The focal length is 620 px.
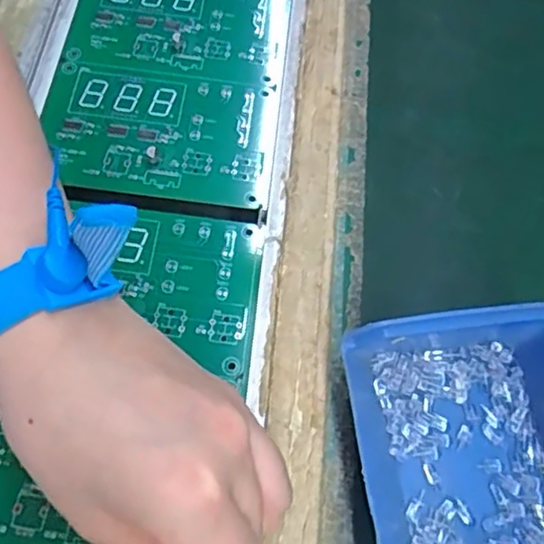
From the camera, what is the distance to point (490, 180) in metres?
0.334

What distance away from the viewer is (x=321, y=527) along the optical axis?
270 mm

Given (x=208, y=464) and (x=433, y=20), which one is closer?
(x=208, y=464)

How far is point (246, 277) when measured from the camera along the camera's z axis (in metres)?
0.312

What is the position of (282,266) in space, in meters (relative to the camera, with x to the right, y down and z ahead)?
(0.005, -0.005, 0.306)

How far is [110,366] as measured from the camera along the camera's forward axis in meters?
0.215

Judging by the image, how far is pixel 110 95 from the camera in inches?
13.43

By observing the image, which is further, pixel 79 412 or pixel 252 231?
pixel 252 231

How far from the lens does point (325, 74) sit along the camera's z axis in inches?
13.52

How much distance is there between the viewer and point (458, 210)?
0.329 meters

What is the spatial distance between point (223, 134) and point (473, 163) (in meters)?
0.138

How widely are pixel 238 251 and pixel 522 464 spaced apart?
0.157 m

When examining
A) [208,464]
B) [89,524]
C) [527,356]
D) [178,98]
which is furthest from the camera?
[178,98]

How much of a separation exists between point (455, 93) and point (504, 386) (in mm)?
165

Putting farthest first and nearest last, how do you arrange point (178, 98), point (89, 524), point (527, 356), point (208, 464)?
point (178, 98)
point (527, 356)
point (89, 524)
point (208, 464)

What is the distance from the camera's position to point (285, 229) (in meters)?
0.313

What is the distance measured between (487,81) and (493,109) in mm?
21

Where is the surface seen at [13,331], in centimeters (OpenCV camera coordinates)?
(-8.7, 1.8, 21.6)

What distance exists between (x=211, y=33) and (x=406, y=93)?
122 millimetres

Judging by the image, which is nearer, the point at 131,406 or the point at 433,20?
the point at 131,406

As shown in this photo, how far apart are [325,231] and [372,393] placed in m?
0.080

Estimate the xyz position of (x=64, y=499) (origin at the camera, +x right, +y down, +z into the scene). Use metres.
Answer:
(-0.069, 0.073, 0.223)

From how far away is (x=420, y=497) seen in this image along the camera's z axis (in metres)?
0.277
